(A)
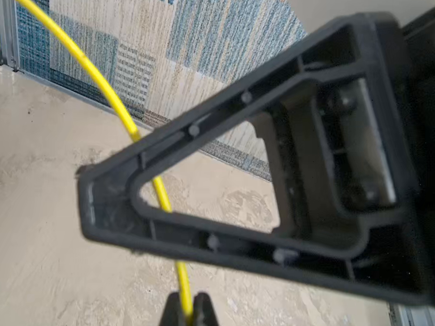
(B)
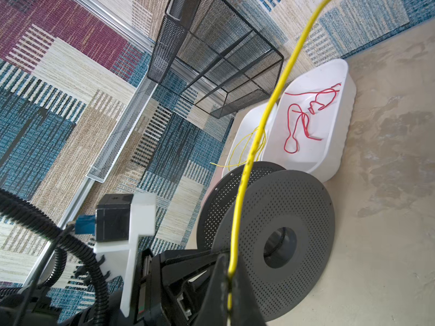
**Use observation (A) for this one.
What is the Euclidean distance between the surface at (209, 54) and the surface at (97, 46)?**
20.3 centimetres

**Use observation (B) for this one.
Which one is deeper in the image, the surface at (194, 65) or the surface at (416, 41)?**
the surface at (194, 65)

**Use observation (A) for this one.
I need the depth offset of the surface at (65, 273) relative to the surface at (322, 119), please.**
26.2 centimetres

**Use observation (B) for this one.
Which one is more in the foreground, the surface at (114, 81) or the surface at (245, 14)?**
the surface at (245, 14)

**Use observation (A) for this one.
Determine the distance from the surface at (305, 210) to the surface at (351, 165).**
2.0 centimetres

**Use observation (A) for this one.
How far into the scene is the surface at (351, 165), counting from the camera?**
8.6 centimetres

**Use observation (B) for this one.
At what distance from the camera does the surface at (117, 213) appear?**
15.0 centimetres

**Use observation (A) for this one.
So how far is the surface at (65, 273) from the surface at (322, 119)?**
34.8 centimetres

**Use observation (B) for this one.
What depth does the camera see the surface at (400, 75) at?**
30.0 centimetres

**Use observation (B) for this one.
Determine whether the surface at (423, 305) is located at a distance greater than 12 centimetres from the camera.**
yep

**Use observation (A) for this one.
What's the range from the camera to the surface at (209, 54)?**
49.4 centimetres

